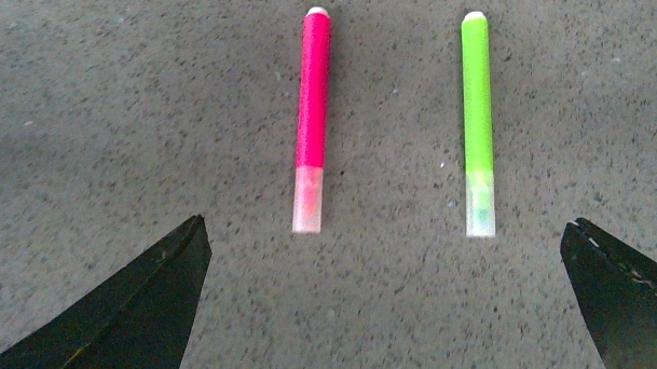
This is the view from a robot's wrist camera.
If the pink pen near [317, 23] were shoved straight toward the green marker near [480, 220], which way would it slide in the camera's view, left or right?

Right

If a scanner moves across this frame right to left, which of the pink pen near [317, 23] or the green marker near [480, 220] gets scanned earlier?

The green marker

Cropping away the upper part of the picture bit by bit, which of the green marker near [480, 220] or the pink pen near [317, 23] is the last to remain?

The green marker

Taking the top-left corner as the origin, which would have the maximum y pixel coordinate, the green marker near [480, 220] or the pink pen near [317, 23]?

The green marker

